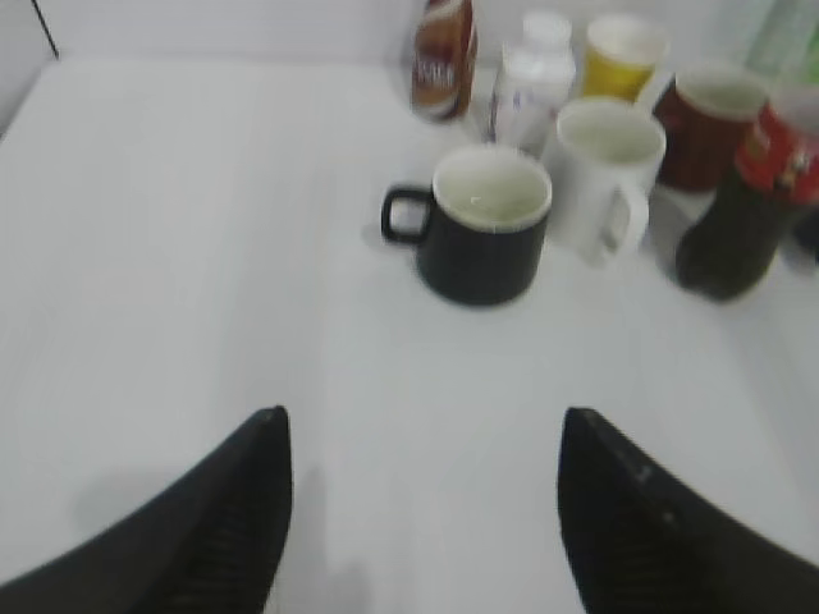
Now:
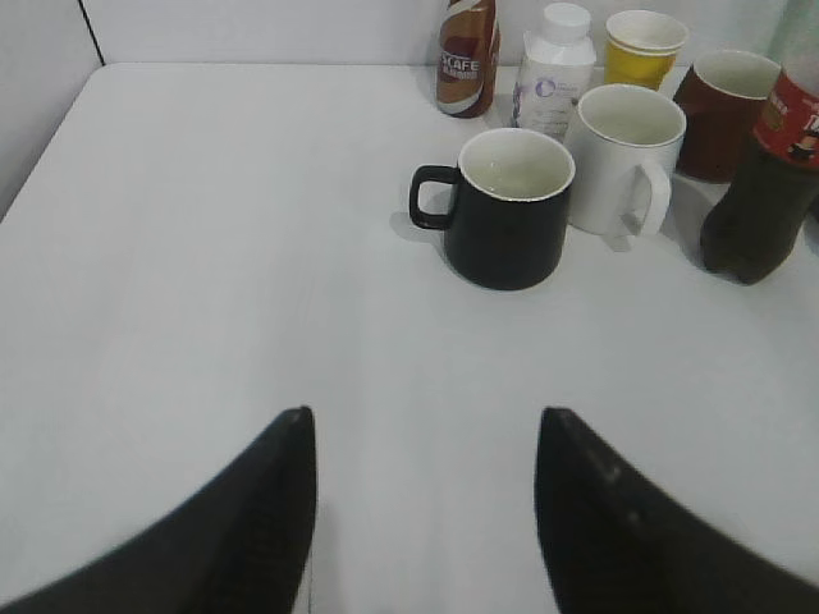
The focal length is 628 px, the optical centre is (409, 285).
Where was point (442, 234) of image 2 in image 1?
[415, 248]
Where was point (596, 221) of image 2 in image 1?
[573, 238]
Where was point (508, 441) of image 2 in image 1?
[481, 475]
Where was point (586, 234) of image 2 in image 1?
[563, 249]
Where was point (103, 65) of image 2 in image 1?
[56, 59]
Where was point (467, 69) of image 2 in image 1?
[443, 74]
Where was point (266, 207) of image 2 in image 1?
[232, 218]
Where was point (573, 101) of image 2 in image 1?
[552, 113]
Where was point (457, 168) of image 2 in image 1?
[431, 191]
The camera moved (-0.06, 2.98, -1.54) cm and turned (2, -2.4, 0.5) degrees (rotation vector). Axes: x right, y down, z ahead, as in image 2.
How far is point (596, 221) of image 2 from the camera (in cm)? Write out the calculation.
In image 1: (573, 238)
Lens distortion: small
Without the rotation = (573, 238) rotated by (-2, 2.4, -0.5) degrees = (601, 258)
Shift in y = 258 - 221 = 37 px
Pixels from centre = 258 - 285 = -27 px
Depth = (focal length · move down - pixels from centre · move ahead) / shift = (628 · 2.98 - (-27) · (-1.54)) / 37 = (1871.44 - 41.58) / 37 = 1829.86 / 37 = 49.5 cm
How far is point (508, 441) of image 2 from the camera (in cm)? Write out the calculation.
In image 1: (481, 475)
Lens distortion: small
Without the rotation = (481, 475) rotated by (-2, 2.4, -0.5) degrees = (511, 500)
Shift in y = 500 - 441 = 59 px
Pixels from centre = 500 - 285 = 215 px
Depth = (focal length · move down - pixels from centre · move ahead) / shift = (628 · 2.98 - 215 · (-1.54)) / 59 = (1871.44 - (-331.1)) / 59 = 2202.54 / 59 = 37.3 cm
